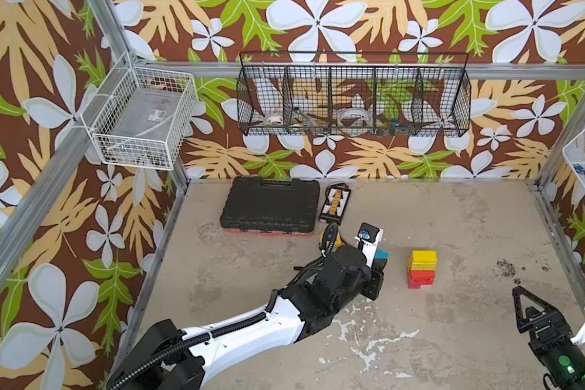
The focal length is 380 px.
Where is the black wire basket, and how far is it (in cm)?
(331, 93), 98.7 cm
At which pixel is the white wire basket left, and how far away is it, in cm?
(140, 116), 86.9 cm
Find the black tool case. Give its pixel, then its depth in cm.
(259, 206), 110.5 cm
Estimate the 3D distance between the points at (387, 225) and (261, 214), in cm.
36.6
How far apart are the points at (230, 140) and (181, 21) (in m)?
0.35
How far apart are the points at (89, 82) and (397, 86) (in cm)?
70.7
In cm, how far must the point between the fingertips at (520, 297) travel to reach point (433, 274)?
29.9
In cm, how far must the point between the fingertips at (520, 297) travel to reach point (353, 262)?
30.9
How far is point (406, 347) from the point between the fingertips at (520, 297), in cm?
32.3
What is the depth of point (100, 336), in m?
0.85
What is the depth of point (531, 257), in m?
1.04
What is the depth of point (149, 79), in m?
0.95
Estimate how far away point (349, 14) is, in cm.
85.6
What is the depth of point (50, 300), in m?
0.69
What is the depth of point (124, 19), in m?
0.87
